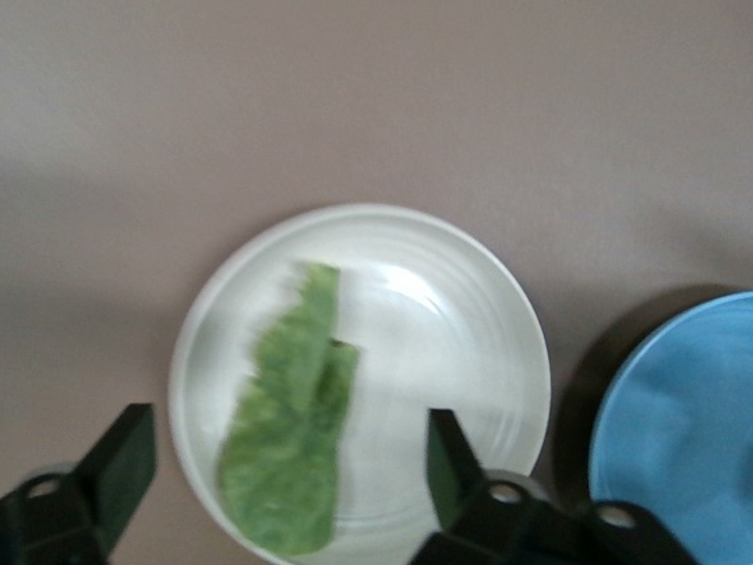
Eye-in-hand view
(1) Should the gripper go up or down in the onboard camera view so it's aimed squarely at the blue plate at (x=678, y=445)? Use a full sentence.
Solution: Aiming the end effector at the blue plate at (x=678, y=445) requires, in the camera image, a move down.
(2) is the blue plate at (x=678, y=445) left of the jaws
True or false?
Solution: False
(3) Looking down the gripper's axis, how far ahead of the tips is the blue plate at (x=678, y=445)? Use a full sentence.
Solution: Projected onto the approach axis, the distance from the fingertips to the blue plate at (x=678, y=445) comes to 14.5 centimeters.
